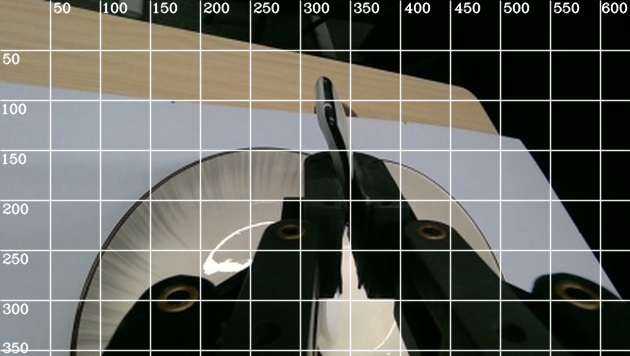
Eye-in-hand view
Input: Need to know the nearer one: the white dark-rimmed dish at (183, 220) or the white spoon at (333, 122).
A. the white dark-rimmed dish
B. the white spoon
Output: B
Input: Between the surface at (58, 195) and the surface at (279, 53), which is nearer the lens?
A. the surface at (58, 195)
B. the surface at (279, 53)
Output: A
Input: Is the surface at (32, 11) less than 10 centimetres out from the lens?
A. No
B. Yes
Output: A
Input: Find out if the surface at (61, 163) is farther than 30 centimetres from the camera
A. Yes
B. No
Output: B
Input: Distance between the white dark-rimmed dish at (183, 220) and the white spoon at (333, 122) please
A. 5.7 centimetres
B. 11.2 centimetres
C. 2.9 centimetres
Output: B
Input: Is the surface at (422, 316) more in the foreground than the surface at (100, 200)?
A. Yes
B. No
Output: A
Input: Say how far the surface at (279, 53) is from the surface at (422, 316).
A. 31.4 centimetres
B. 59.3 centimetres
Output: A
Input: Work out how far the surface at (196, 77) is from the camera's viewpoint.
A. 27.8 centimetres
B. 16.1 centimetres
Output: A
